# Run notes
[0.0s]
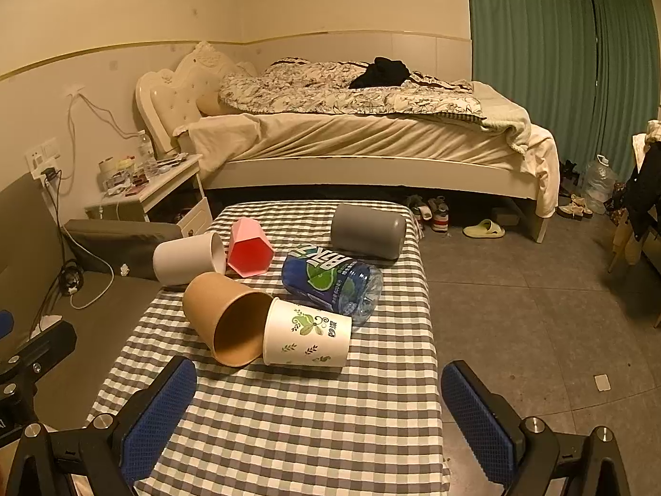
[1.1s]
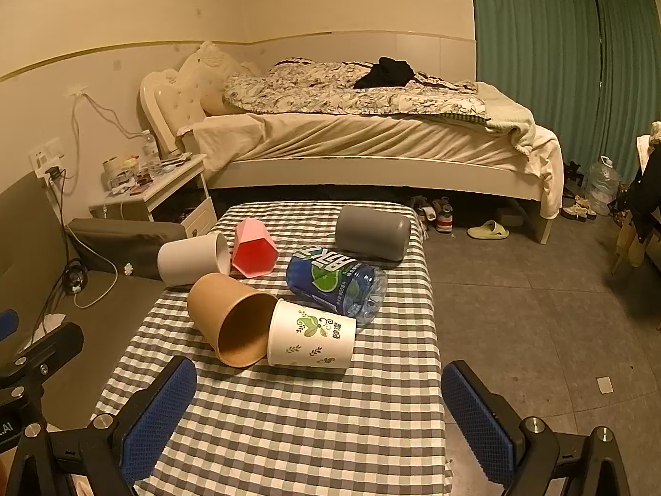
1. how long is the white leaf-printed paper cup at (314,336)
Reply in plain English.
Measured along its longest side, the white leaf-printed paper cup at (314,336) is about 3.2 in.
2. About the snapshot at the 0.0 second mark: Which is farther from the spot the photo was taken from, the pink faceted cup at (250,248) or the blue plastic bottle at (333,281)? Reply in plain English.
Ranking the pink faceted cup at (250,248) and the blue plastic bottle at (333,281) by depth, the farther comes out as the pink faceted cup.
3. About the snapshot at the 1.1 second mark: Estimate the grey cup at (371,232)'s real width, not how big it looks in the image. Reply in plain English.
The span of the grey cup at (371,232) from edge to edge is 2.6 in.
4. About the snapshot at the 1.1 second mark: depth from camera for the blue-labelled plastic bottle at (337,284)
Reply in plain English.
The z-distance from the camera to the blue-labelled plastic bottle at (337,284) is 12.6 in.
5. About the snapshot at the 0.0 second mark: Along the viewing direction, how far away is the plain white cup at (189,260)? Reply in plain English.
The range from the camera to the plain white cup at (189,260) is 15.2 in.
